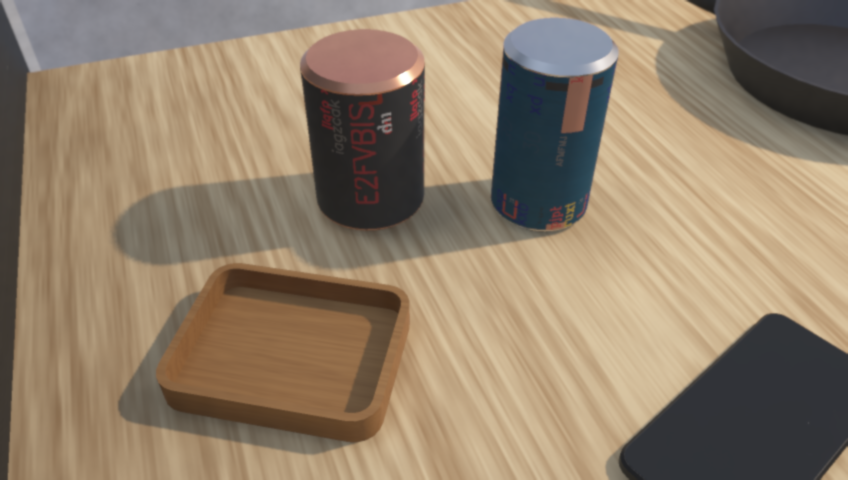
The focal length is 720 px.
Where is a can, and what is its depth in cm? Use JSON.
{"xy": [366, 127], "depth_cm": 41.8}
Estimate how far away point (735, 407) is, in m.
0.367
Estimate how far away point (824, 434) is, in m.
0.356
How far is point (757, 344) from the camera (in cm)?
39.7
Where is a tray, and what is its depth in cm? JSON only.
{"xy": [288, 352], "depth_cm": 39.9}
